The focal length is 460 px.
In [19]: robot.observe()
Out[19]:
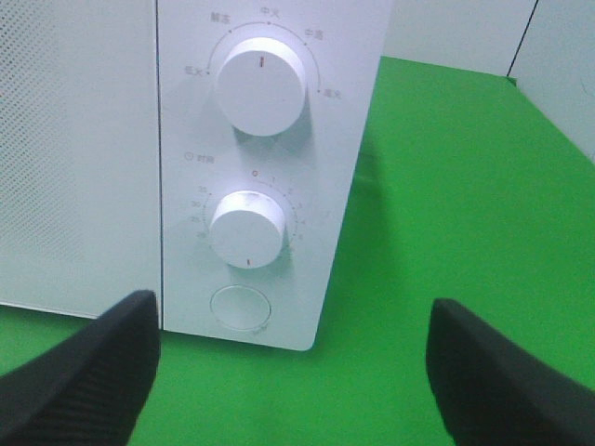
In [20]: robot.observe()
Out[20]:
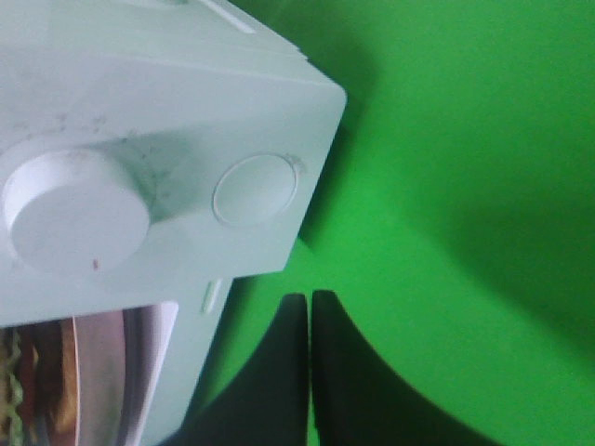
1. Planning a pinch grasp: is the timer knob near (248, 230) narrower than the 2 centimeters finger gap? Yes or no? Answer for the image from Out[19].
No.
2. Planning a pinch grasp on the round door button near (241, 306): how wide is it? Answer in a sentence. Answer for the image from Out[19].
Side to side, the width of the round door button near (241, 306) is about 3.4 centimeters.
